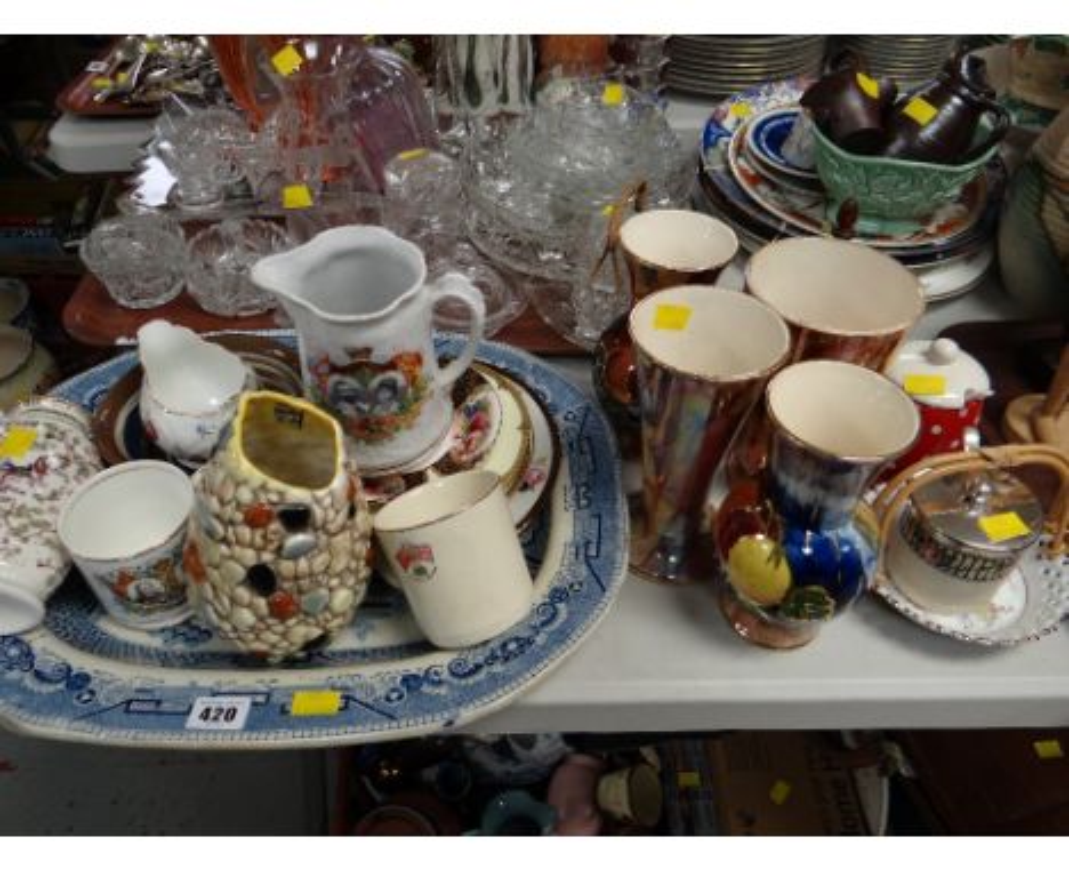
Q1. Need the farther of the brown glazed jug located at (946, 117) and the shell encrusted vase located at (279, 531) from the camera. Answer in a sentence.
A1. The farther one is the brown glazed jug.

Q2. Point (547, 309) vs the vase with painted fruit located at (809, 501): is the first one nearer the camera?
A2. No.

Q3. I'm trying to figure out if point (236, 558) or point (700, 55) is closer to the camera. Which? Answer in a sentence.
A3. It looks like point (236, 558) is nearer.

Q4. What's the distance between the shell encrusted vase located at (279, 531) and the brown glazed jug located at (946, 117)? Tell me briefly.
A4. Best guess: 629 mm.

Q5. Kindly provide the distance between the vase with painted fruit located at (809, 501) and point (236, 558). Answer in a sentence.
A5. It's about 329 mm.

